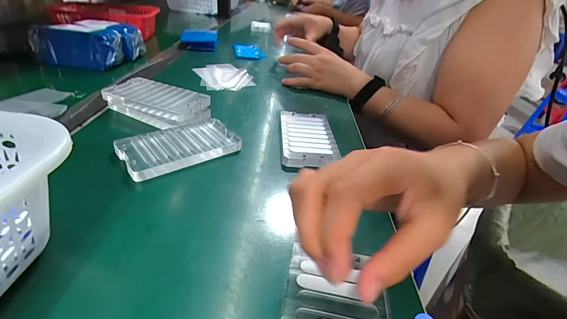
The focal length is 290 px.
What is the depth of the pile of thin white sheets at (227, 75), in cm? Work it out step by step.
Endpoints: (192, 69), (255, 85)
Real span ≈ 12.0 cm
Span in the image = √((255 − 192)² + (85 − 69)²) = 65 px
Distance = focal length × real span / span in the image = 290 × 12.0 / 65 = 53.5 cm
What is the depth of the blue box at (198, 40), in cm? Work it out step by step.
Endpoints: (179, 39), (216, 41)
Real span ≈ 9.3 cm
Span in the image = √((216 − 179)² + (41 − 39)²) = 37 px
Distance = focal length × real span / span in the image = 290 × 9.3 / 37 = 72.9 cm
